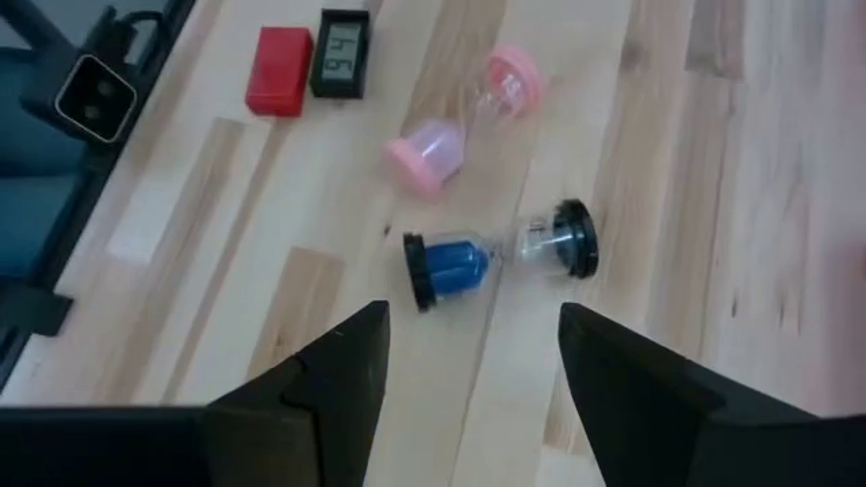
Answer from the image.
- Turned upside down, would this picture show the red block at 284,52 on the gripper's right?
= yes
- If a visual-servo error is the black cap at 413,241's pixel position minus the black-capped blue sand timer's, does the x part of that error point right or left?
= left
- For a person standing where the camera is and facing the same way, which hand, right or left, is nearer to the red block at 284,52?
= left
- When the wrist drifts left in the image from above the black cap at 413,241, is it going away from or toward the black-capped blue sand timer?
= away from
